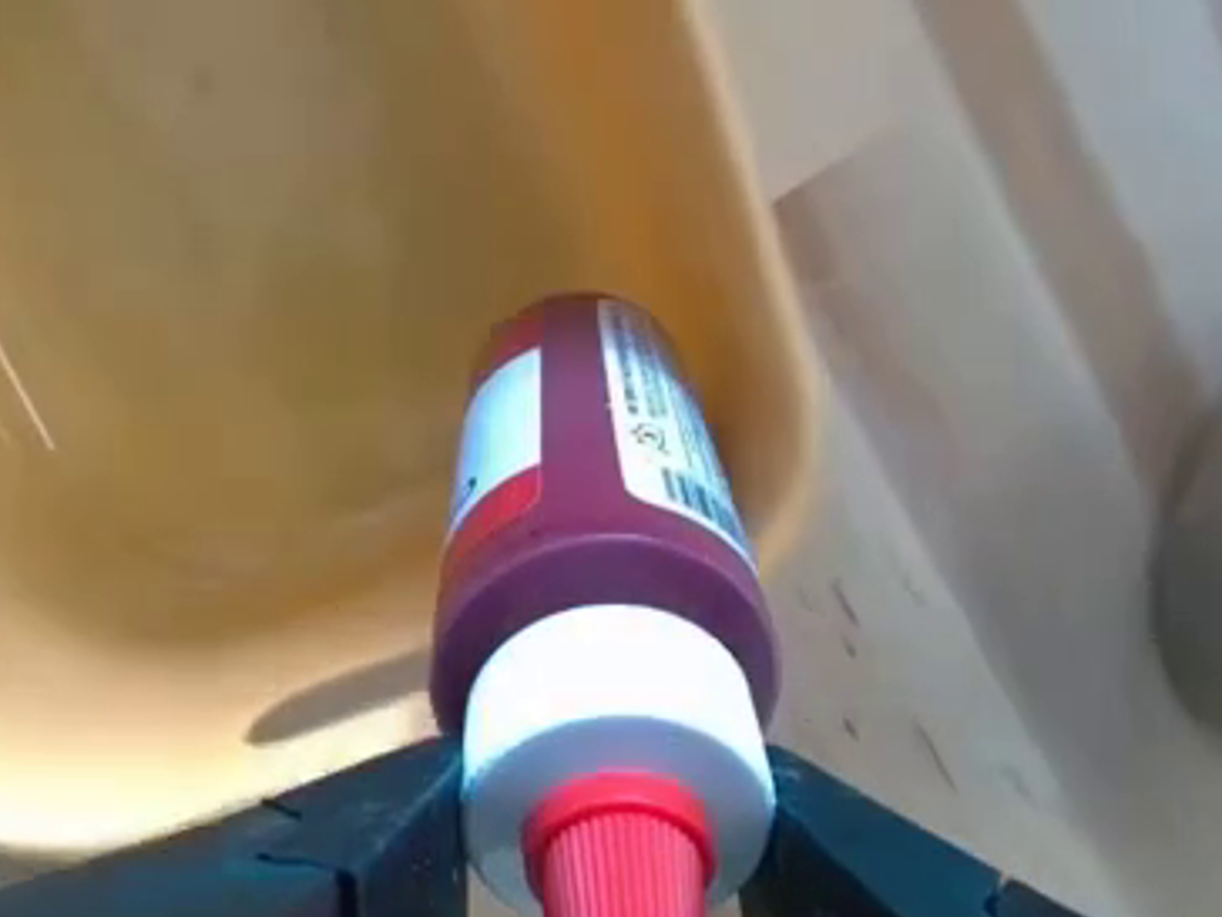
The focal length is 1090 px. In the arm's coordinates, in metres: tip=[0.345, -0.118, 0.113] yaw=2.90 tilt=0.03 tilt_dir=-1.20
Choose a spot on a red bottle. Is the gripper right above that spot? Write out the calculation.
Red bottle: at (605, 670)
Going straight down, the gripper lands at: (613, 786)
Offset right in the picture ≈ -0.002 m
Offset up in the picture ≈ 0.018 m
Picture right, in the arm's axes = (cos(yaw), sin(yaw)) = (cos(2.90), sin(2.90)) = (-0.971, 0.239)
Picture up, in the arm's axes = (-sin(yaw), cos(yaw)) = (-0.239, -0.971)
Move = offset right · picture right + offset up · picture up = -0.002 · (-0.971, 0.239) + 0.018 · (-0.239, -0.971) = (-0.002, -0.018) m
Target = tip + move = (0.345, -0.118) + (-0.002, -0.018) = (0.343, -0.136) m
Distance to move = √((-0.002)² + (-0.018)²) = 0.018 m
Lined up (within 0.02 m)? 0.018 < 0.02, so yes
